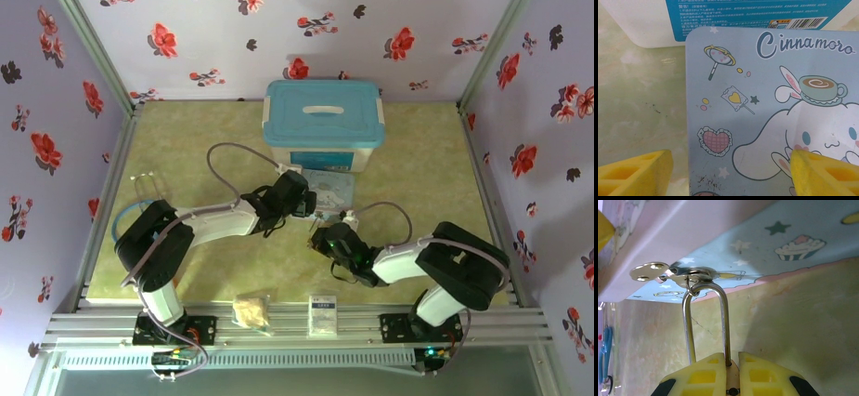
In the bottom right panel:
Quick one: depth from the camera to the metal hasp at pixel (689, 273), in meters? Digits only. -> 0.076
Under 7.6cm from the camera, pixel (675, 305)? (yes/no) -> No.
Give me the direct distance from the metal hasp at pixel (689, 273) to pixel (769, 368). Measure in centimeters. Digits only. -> 5.7
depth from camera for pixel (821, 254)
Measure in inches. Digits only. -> 2.6
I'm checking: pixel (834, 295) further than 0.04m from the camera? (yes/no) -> Yes.
